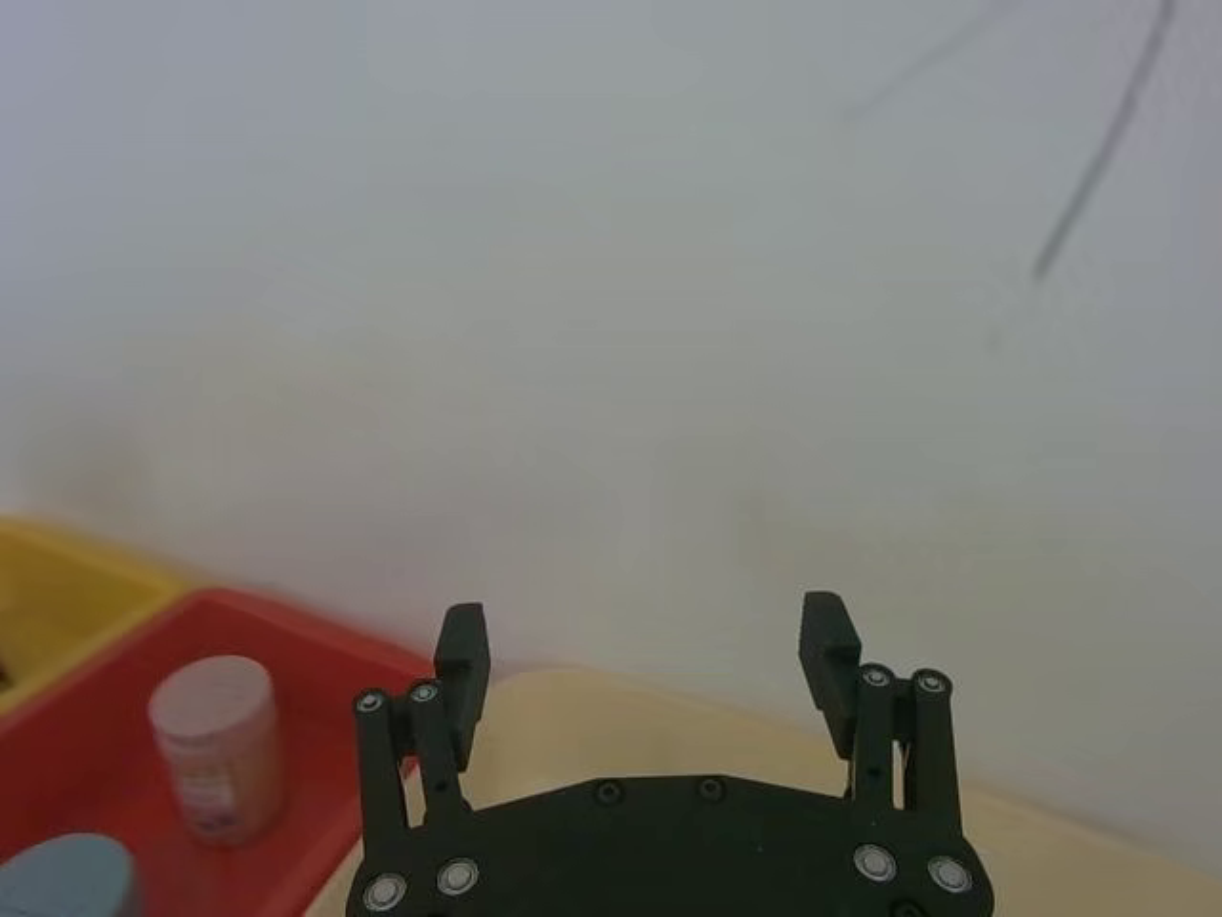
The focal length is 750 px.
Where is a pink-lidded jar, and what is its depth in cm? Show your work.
Pixel: (214, 707)
Opposite edges: (205, 660), (231, 845)
Apparent size = √((231 - 205)² + (845 - 660)²) = 187 px
Actual size ≈ 8.9 cm
Distance = focal length · actual size / apparent size = 750 · 8.9 / 187 = 35.7 cm
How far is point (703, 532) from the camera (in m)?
0.34
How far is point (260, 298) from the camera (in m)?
0.36
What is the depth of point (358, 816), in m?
0.31
